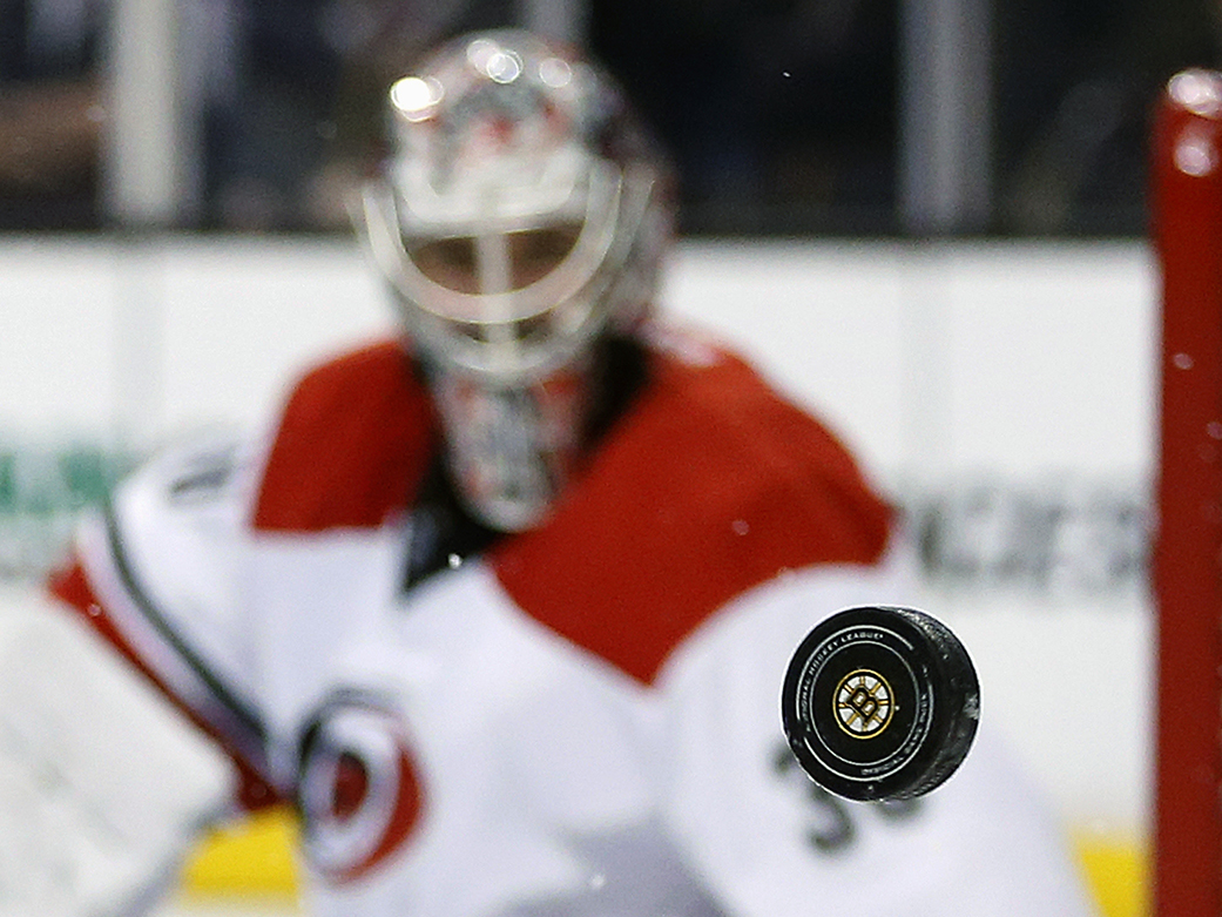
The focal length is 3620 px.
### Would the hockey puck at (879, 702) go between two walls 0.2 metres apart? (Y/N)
Y.

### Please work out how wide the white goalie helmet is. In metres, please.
0.22 metres.

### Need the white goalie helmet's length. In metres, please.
0.37 metres.

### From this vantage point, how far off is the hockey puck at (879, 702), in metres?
1.61 metres.

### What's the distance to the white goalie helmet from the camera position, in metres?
2.64 metres.

